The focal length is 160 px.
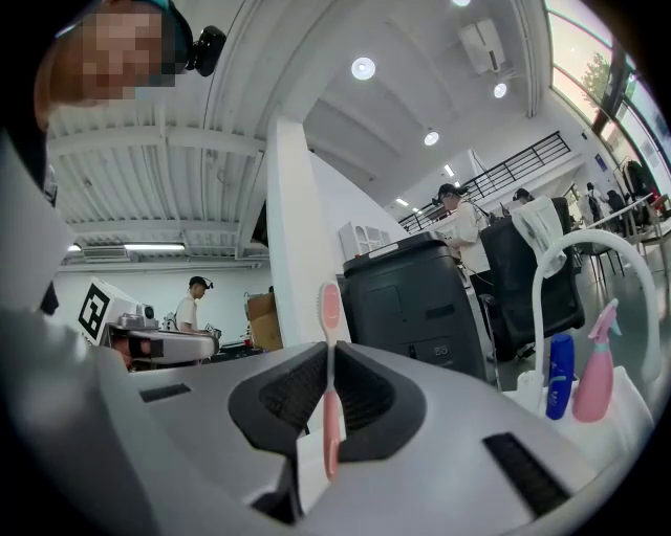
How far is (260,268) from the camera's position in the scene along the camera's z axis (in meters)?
3.971

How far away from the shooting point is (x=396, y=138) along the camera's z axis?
4.256m

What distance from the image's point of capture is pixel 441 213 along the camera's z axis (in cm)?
517.0

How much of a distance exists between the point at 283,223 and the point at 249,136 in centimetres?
146.2

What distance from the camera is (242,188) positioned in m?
1.893

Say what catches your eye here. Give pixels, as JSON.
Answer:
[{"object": "pink toothbrush", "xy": [329, 387]}]

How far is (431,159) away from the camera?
4.619 meters

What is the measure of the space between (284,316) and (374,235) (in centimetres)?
206.2

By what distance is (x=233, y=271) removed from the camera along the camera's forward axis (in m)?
3.529

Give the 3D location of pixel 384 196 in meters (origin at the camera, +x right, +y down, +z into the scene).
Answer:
(1.969, -2.889, 6.153)

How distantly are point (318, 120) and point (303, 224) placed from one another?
470.0cm

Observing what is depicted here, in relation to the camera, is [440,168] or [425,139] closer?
[425,139]

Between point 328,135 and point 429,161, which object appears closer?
point 328,135

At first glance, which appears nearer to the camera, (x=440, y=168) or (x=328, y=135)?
(x=328, y=135)

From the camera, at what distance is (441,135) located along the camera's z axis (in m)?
3.795

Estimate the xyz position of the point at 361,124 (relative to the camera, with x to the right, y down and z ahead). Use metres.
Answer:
(0.717, -4.201, 3.745)

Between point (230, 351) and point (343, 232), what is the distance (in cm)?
203.5

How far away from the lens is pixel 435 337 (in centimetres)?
54.0
